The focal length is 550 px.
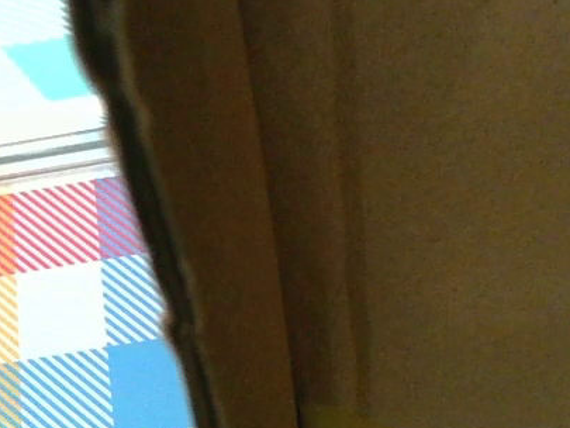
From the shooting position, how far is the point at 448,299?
4.96 inches

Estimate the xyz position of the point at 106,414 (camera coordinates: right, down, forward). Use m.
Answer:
(-0.170, 0.190, 0.518)

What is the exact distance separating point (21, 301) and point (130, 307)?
0.364 ft

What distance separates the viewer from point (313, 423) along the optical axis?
0.265ft

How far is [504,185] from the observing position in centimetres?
11.9

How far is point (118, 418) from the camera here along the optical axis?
20.33 inches

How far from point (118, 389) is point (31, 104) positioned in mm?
279

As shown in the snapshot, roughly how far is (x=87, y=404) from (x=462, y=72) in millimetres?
514

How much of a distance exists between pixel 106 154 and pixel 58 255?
0.376 ft

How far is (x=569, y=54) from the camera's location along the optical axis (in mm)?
111

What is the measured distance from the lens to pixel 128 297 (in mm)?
549

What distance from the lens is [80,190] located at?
1.903ft

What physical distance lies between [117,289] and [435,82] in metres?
0.497

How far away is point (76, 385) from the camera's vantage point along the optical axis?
20.71 inches

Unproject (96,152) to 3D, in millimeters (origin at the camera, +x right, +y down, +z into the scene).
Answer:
(-194, -63, 568)

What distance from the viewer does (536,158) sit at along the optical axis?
0.389 ft

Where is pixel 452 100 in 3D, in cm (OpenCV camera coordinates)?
(3.3, -2.2, 10.8)
